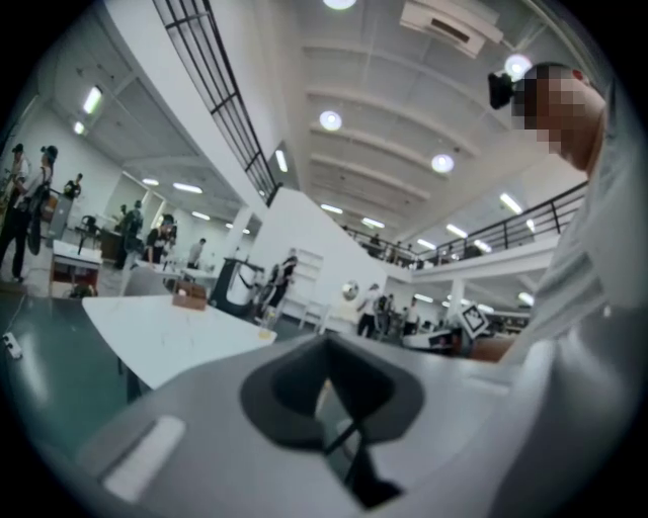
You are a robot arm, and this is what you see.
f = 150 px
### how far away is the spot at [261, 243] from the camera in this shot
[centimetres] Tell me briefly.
The depth of the spot at [261, 243] is 415.6cm.

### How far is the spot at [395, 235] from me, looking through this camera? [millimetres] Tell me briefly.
The spot at [395, 235] has a depth from the camera of 8886mm.

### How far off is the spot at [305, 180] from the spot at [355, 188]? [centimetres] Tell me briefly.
The actual distance between the spot at [355, 188] and the spot at [305, 180] is close to 245.9cm.

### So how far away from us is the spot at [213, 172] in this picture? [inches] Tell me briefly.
The spot at [213, 172] has a depth from the camera of 104.4in.

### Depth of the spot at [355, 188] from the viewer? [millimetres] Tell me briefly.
The spot at [355, 188] has a depth from the camera of 6945mm.

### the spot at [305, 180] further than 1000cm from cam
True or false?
False.

